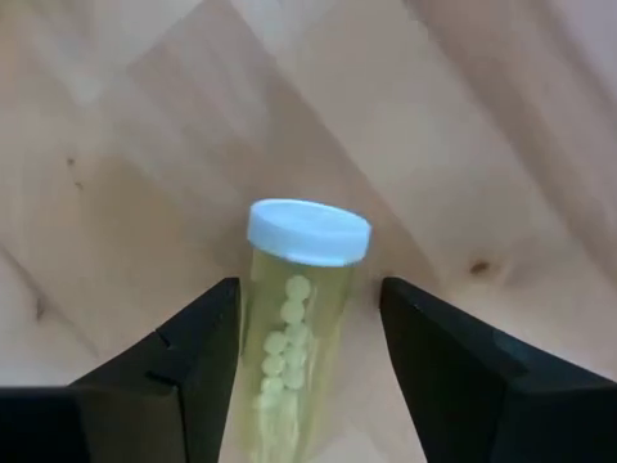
Please compute the straight-line distance between the pale yellow medicine bottle at pixel (291, 336) and the white cap at pixel (310, 232).
Answer: 2.8 centimetres
Please compute the straight-line distance between the spot at pixel (55, 194) and the spot at pixel (135, 248).
Answer: 2.6 centimetres
Please compute the straight-line distance between the spot at pixel (205, 272) and the spot at pixel (616, 176).
Answer: 10.3 centimetres
